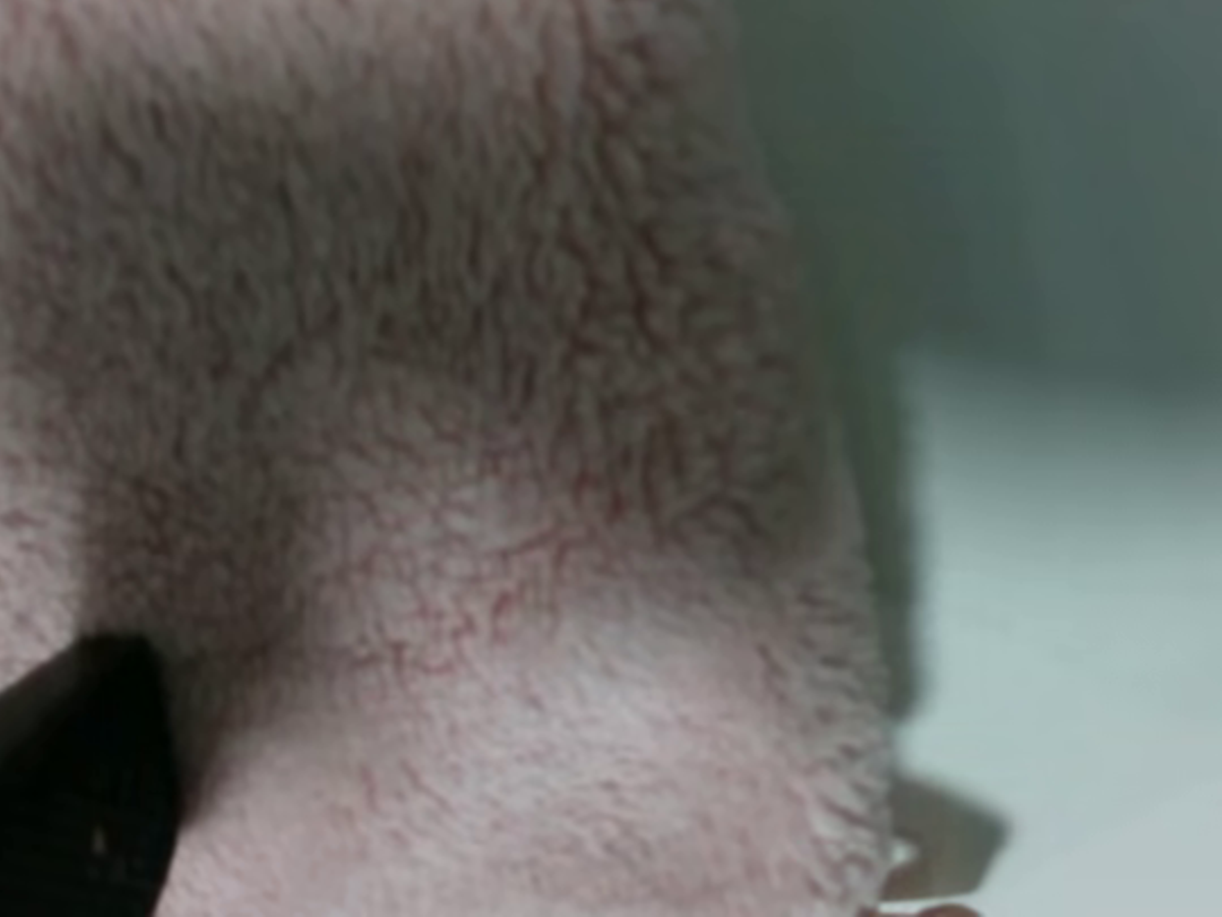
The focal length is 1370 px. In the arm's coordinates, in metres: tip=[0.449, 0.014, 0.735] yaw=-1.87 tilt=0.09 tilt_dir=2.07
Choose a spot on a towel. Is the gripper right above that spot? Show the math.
Towel: at (372, 372)
Where the gripper would land: (700, 717)
Gap right in the image ~ -0.023 m
Gap up in the image ~ 0.039 m
Image right, in the arm's axes = (cos(yaw), sin(yaw)) = (cos(-1.87), sin(-1.87)) = (-0.295, -0.956)
Image up, in the arm's axes = (-sin(yaw), cos(yaw)) = (0.956, -0.295)
Move = gap right * image right + gap up * image up = -0.023 * (-0.295, -0.956) + 0.039 * (0.956, -0.295) = (0.044, 0.010) m
New position = tip + move = (0.449, 0.014) + (0.044, 0.010) = (0.493, 0.024) m
Length of the move = sqrt(0.044**2 + 0.010**2) = 0.045 m
Lined up (within 0.02 m)? 0.045 >= 0.02, so no
